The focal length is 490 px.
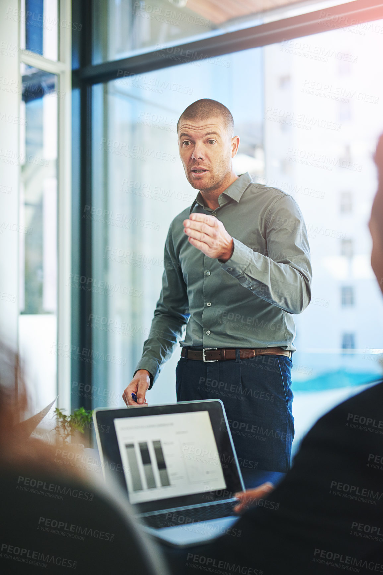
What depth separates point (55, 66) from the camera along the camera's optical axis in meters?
3.43

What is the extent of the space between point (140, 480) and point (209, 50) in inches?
107

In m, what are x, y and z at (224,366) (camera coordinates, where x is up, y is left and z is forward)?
(-0.27, -0.11, 1.72)

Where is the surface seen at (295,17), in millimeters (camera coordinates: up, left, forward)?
(1443, -558, 2652)

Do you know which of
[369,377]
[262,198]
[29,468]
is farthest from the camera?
[262,198]

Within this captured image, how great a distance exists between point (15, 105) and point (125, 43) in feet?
2.97

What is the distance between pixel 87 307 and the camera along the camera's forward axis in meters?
3.53

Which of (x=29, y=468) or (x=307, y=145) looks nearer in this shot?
(x=29, y=468)

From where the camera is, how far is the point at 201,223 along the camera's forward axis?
126cm

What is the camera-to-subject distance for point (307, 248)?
161cm

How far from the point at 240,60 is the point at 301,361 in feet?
6.08

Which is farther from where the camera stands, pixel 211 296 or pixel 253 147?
pixel 253 147

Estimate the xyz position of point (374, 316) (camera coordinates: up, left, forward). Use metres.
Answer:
(-0.17, -1.04, 2.81)

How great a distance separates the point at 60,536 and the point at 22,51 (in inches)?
136

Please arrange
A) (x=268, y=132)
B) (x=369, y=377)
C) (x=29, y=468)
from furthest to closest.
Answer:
(x=268, y=132) → (x=369, y=377) → (x=29, y=468)

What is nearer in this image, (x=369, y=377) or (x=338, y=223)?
(x=369, y=377)

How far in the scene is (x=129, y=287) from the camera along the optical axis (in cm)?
348

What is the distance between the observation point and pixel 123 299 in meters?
3.50

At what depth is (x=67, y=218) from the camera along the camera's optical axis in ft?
11.5

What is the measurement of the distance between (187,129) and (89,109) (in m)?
1.97

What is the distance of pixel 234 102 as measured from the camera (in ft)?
10.2

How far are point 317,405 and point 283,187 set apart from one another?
5.12 ft

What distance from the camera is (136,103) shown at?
3.44 meters
